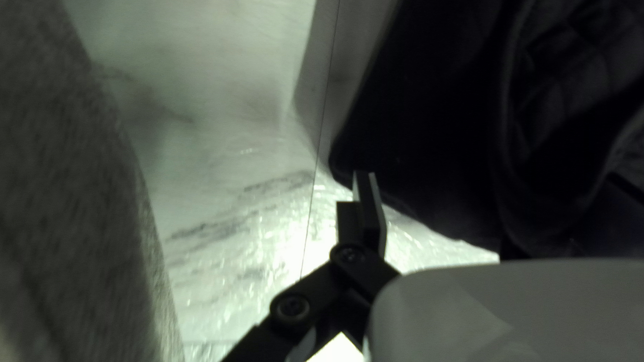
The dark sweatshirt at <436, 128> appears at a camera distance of 19.7 cm.
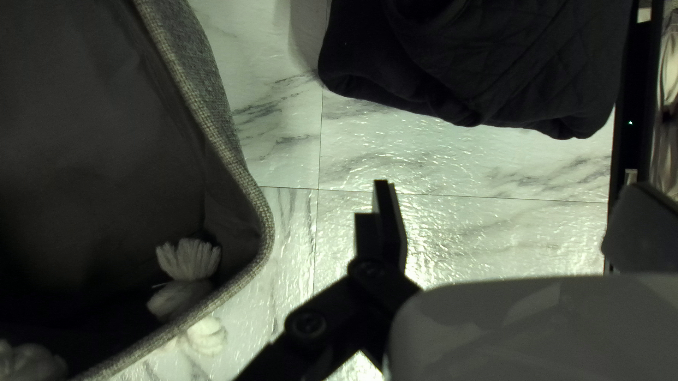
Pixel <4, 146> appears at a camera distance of 23.4 cm.
